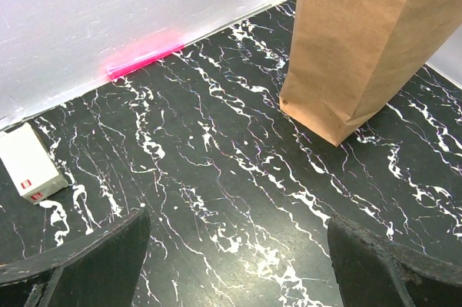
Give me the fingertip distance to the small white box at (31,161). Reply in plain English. Looks like 41.5 centimeters.
